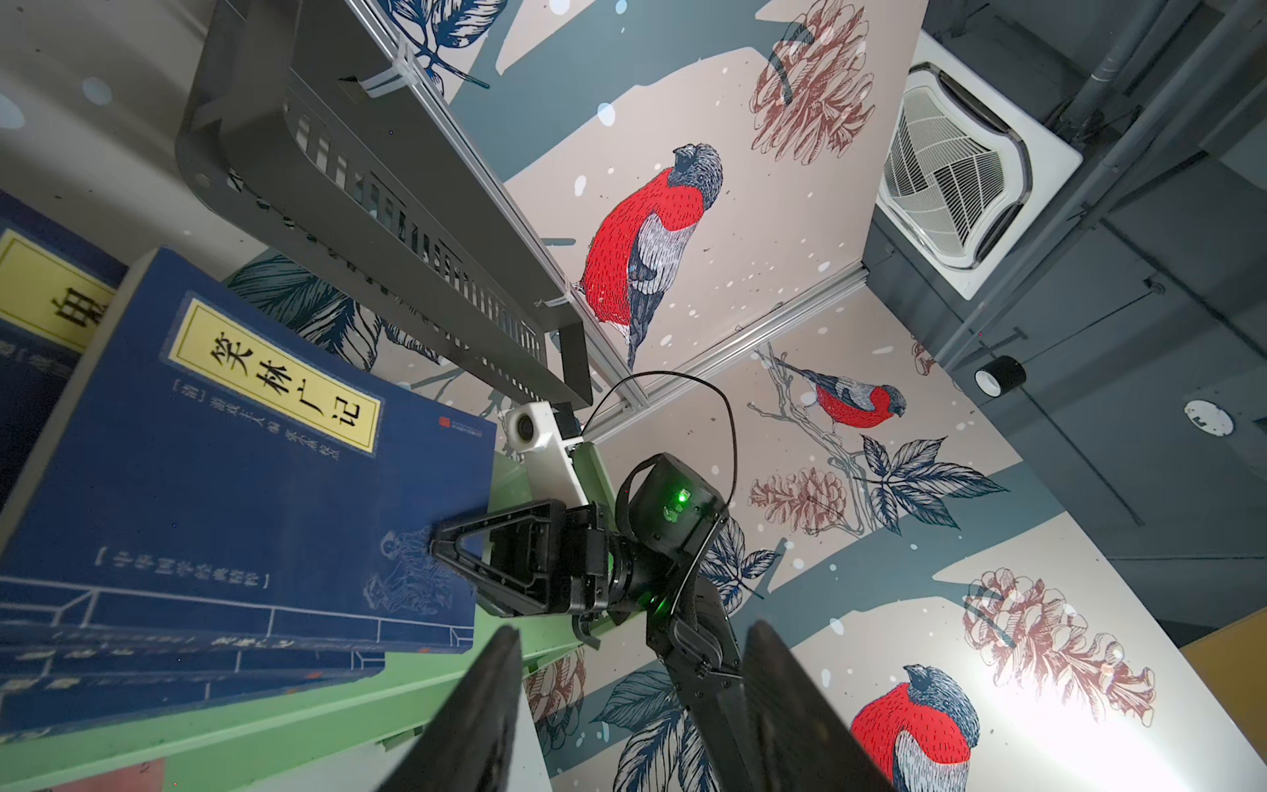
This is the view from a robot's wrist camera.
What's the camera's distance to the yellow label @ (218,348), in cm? Close to 18.0 cm.
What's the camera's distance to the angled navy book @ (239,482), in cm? Close to 17.2 cm.
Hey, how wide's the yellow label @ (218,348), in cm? Approximately 2.4 cm.
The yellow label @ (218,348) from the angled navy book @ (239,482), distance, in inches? My estimate is 2.1 in.
